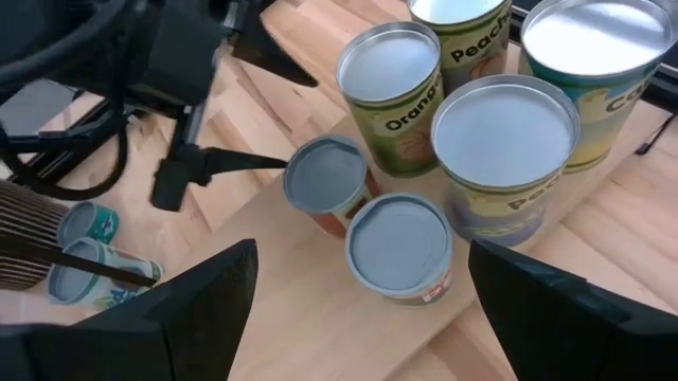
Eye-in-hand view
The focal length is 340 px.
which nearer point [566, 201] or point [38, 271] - point [566, 201]
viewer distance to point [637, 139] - 9 in
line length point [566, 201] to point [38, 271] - 24 in
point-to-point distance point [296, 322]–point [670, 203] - 12 in
